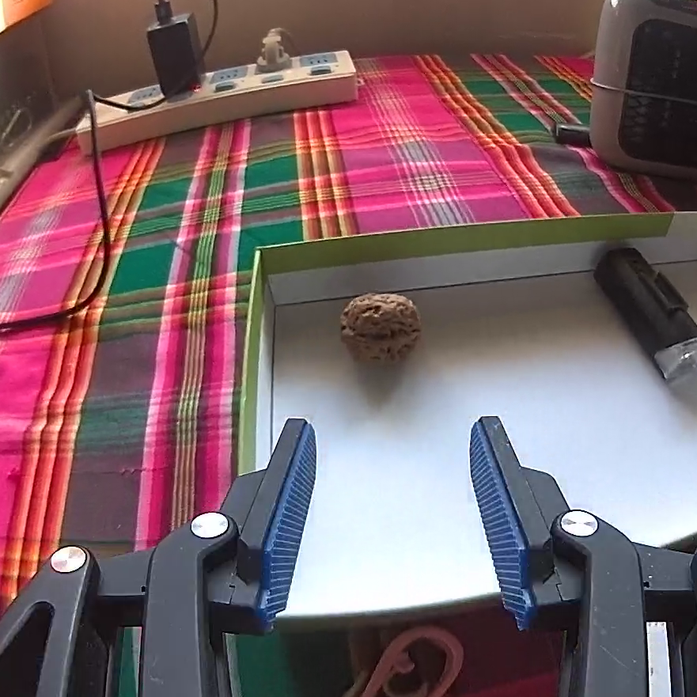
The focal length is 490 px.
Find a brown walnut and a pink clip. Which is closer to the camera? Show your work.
Brown walnut: at (380, 326), depth ≈ 18.3 cm
Pink clip: at (391, 678), depth ≈ 11.2 cm
Depths: 11.2 < 18.3
Closer: pink clip
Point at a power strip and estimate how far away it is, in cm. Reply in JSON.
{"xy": [225, 101], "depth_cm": 36.2}
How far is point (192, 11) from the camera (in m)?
0.455
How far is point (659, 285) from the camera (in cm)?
19.8
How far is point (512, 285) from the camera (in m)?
0.227
